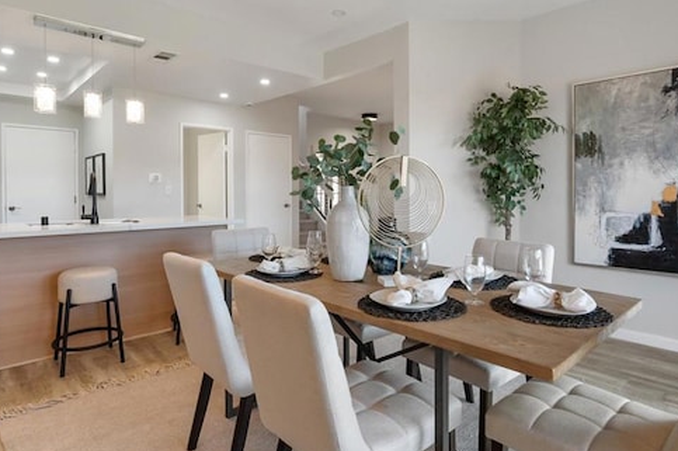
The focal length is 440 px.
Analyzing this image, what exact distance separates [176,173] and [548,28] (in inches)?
168

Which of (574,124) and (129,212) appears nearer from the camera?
(574,124)

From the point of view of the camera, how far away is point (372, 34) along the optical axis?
12.8ft

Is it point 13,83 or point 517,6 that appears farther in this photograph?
point 13,83

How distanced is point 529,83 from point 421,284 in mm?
2850

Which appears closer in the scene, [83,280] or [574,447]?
[574,447]

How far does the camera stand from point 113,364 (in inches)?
112

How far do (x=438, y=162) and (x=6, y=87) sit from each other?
5.02m

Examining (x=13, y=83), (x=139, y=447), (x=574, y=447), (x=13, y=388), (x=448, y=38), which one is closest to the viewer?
(x=574, y=447)

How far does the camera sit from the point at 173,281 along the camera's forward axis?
1.72 m

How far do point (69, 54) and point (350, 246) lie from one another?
349 cm

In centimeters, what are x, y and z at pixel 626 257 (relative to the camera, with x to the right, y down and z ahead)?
(210, 23, 320)

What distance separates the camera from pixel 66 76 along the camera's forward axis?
471cm

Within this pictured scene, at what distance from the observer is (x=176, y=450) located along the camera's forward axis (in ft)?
6.34

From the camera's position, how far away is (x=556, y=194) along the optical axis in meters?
3.54

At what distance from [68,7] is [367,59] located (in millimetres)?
2378

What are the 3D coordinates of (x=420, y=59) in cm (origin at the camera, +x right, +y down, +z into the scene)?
(68, -139, 359)

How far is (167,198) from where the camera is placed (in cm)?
532

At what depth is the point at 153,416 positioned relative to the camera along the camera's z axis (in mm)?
2210

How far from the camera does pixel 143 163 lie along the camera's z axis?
16.6ft

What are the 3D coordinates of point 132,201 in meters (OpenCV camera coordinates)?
(-2.38, -0.28, 5.02)

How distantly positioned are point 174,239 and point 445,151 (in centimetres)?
235

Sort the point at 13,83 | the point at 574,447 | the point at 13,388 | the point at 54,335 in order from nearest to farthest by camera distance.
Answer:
the point at 574,447, the point at 13,388, the point at 54,335, the point at 13,83
